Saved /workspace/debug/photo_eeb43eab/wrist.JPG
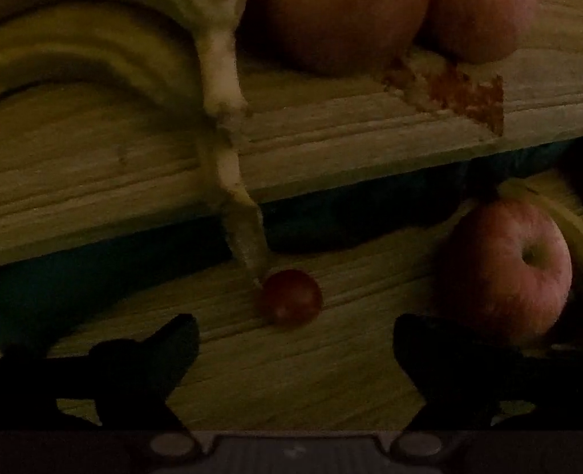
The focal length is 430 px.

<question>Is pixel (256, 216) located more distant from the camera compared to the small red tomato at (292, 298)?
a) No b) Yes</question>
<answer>a)</answer>
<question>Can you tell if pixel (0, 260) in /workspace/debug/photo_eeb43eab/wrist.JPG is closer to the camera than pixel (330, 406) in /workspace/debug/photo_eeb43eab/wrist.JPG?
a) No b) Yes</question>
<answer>b)</answer>
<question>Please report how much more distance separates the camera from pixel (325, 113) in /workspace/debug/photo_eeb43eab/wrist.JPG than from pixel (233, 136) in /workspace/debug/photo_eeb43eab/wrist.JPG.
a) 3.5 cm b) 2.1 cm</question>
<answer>a)</answer>
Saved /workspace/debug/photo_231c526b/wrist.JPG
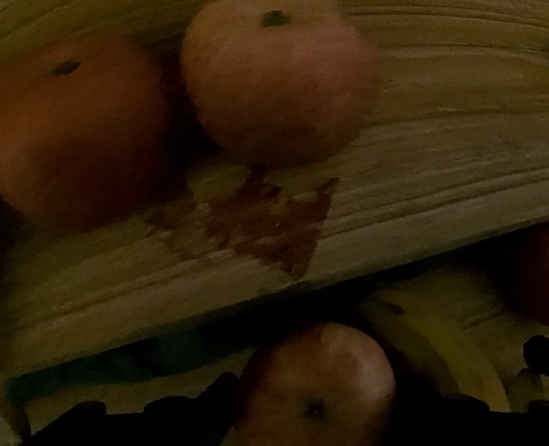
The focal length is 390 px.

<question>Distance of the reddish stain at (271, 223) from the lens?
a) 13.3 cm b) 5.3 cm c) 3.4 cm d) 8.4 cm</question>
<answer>a)</answer>
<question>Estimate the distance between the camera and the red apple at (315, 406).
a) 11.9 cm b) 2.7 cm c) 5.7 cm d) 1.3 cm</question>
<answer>a)</answer>
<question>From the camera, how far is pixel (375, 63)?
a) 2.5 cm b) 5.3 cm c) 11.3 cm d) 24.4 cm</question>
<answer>c)</answer>
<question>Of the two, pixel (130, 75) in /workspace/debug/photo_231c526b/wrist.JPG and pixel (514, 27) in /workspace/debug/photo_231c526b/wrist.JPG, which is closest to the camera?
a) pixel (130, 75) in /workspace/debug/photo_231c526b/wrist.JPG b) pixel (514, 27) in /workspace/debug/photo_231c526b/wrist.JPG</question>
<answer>a)</answer>
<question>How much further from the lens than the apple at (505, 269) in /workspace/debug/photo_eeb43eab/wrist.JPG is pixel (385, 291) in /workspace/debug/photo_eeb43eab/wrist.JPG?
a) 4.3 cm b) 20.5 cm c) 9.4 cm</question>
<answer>a)</answer>
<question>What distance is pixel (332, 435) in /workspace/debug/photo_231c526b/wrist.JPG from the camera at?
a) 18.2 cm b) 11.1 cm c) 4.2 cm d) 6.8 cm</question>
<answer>b)</answer>
